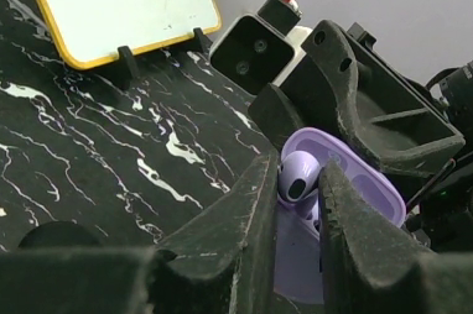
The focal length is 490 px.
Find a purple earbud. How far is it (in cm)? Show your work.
Pixel: (300, 171)
Edge pixels: (292, 203), (304, 152)
Span in pixels = sqrt((304 - 292)**2 + (203 - 152)**2) = 52 px
Real span ~ 1.6 cm
Distance = focal length * real span / span in pixels = 490 * 1.6 / 52 = 15.1 cm
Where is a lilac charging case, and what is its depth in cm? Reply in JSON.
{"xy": [296, 272], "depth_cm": 15.3}
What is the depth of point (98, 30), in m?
0.43
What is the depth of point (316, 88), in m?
0.27
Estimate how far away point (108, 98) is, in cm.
44.3
